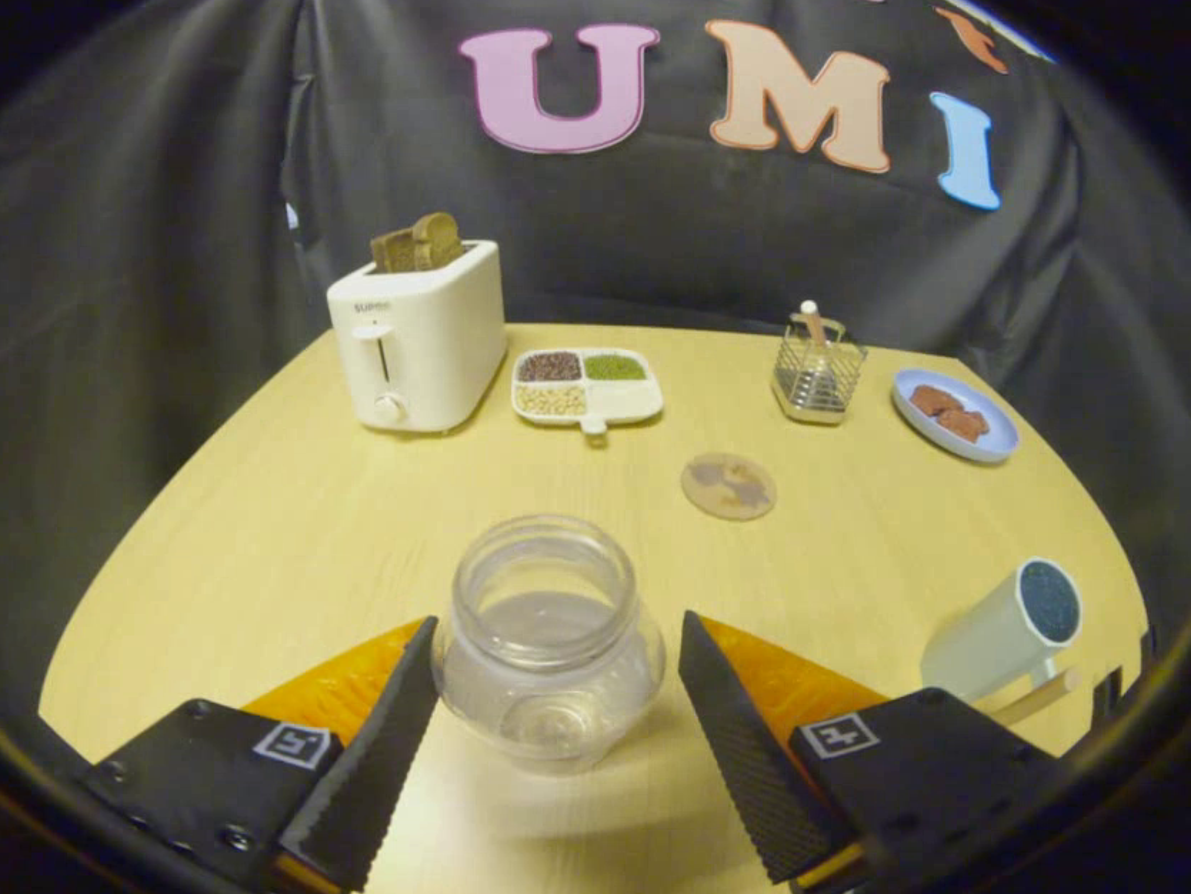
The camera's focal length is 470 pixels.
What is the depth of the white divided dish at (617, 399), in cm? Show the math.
Physical size ≈ 15.5 cm
Edge pixels: (511, 392), (660, 392)
Apparent size = 660 - 511 = 149 px
Depth = focal length · physical size / apparent size = 470 · 15.5 / 149 = 48.9 cm
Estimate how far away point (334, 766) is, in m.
0.060
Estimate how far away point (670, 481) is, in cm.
39.0
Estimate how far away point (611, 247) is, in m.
0.690
